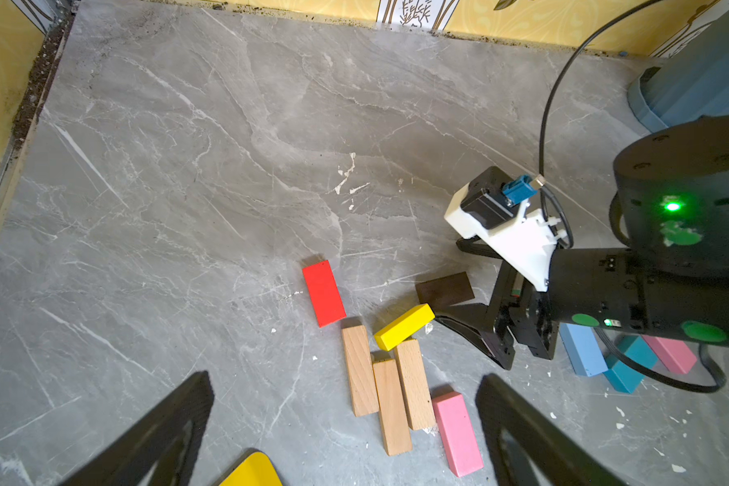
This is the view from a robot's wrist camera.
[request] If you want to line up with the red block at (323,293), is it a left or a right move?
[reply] Pretty sure it's left.
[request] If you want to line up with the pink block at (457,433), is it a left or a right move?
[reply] Pretty sure it's right.
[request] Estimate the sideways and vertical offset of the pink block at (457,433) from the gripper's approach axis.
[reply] Move the gripper 11.4 cm to the right and 19.4 cm down.
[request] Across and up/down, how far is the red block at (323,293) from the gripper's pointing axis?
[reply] The sideways and vertical offset from the gripper's axis to the red block at (323,293) is 1.6 cm to the left and 9.4 cm down.
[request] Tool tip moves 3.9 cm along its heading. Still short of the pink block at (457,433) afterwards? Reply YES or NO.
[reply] YES
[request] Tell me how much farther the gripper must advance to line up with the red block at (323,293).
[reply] Approx. 16.7 cm.
